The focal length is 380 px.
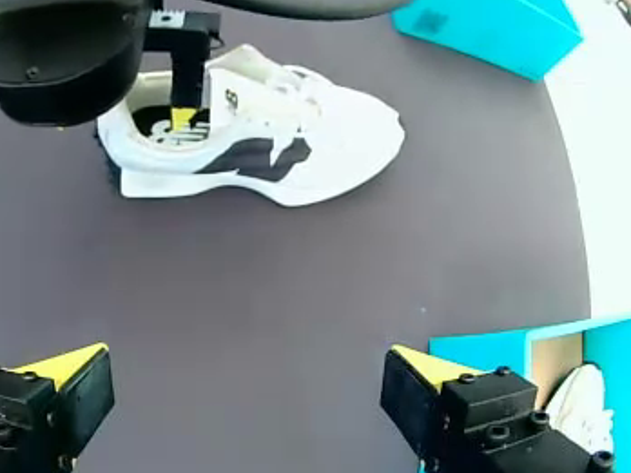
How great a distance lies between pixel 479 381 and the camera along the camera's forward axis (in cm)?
8.2

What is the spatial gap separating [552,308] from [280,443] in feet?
1.292

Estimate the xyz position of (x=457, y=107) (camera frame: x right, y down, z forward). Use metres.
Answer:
(0.201, -0.171, 0.479)

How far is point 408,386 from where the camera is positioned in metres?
0.103

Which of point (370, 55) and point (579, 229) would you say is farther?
point (579, 229)

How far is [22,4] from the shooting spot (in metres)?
0.097

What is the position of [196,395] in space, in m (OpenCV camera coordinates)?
(-0.099, 0.143, 0.304)

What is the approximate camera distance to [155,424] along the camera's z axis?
28.6cm

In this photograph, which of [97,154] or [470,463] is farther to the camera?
[97,154]

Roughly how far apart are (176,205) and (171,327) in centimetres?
11.3

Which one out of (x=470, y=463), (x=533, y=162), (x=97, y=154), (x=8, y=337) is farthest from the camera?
(x=533, y=162)

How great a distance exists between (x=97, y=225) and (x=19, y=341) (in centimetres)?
13.8

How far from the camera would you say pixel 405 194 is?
0.416 meters

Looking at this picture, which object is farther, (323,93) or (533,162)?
(533,162)

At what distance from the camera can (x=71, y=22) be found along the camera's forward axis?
0.341 ft

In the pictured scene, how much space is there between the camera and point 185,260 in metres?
0.330

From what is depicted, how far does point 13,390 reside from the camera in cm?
5.7

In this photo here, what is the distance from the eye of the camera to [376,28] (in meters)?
0.476

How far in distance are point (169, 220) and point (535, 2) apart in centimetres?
72.0

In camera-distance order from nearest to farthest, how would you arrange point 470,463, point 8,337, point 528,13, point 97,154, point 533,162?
point 470,463, point 8,337, point 97,154, point 528,13, point 533,162

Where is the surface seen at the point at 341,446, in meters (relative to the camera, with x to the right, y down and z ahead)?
(0.033, 0.203, 0.331)

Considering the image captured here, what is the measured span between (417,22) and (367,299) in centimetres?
38.1

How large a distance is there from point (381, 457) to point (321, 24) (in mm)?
515
